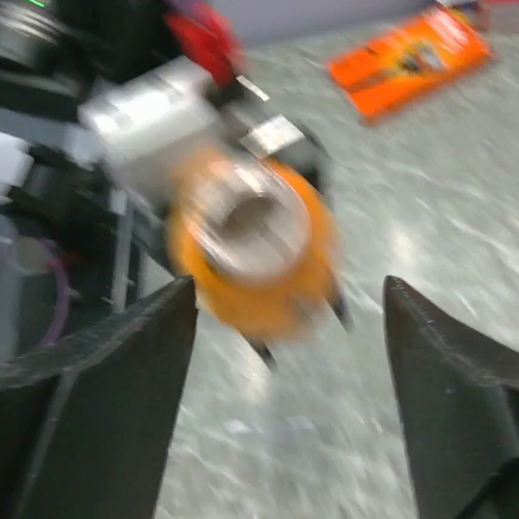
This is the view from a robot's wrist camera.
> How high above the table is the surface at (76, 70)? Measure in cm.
32 cm.
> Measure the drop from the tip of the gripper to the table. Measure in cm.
35 cm.
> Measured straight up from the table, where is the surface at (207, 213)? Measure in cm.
38 cm.
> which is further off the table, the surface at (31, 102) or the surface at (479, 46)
The surface at (31, 102).
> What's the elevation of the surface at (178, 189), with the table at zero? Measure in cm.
36 cm.
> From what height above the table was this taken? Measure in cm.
49 cm.
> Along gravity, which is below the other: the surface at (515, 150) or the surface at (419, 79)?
The surface at (515, 150).
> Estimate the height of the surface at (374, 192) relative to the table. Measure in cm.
0 cm.
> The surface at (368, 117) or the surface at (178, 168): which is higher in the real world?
The surface at (178, 168).
